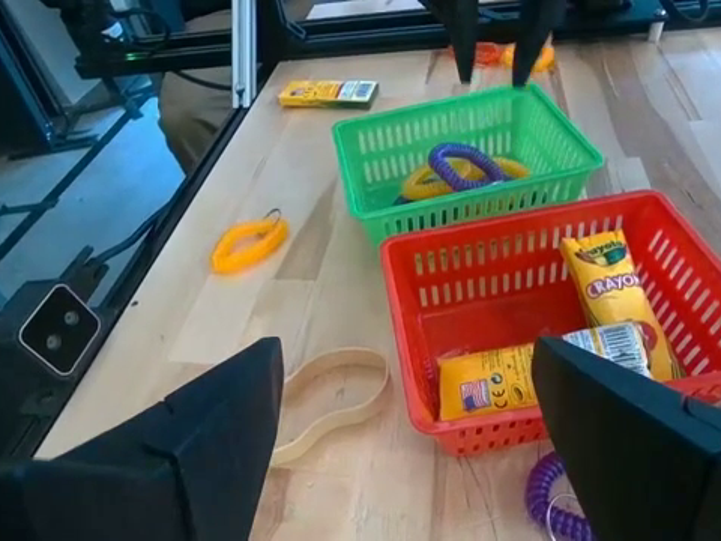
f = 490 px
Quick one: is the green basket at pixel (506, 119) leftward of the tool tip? No.
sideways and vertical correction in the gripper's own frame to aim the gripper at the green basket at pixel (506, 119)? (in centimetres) The in-plane displacement from the gripper axis to the green basket at pixel (506, 119) amounts to 9.1cm to the right and 3.3cm up.
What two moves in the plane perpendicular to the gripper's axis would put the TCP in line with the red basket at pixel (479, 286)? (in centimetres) In the gripper's frame, pointing the fingers straight at the red basket at pixel (479, 286) calls for a shift of 5.2cm to the right and 5.3cm down.
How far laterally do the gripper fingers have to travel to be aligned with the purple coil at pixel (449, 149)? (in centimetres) From here, 4.2cm to the right.
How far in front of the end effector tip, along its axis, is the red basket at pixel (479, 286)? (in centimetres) Estimated 16.8cm.
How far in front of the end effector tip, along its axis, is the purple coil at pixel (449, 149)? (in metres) Close to 0.242m.
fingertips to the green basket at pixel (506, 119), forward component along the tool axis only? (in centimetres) Around 28.9cm to go.
